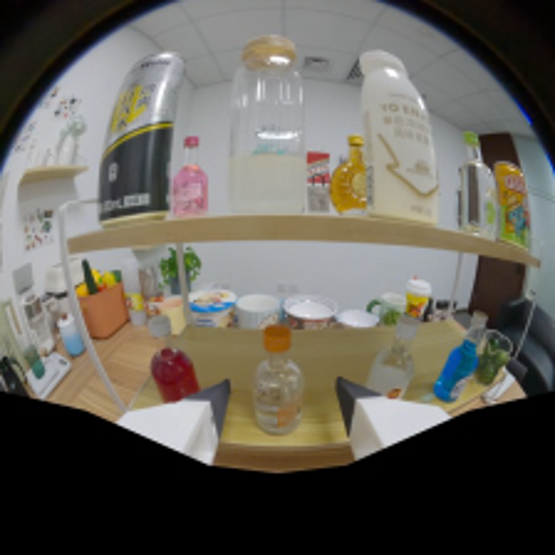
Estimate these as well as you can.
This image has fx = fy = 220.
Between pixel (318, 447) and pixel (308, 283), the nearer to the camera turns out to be pixel (318, 447).
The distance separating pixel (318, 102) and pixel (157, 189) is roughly 220.8cm.
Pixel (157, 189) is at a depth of 11.0cm.
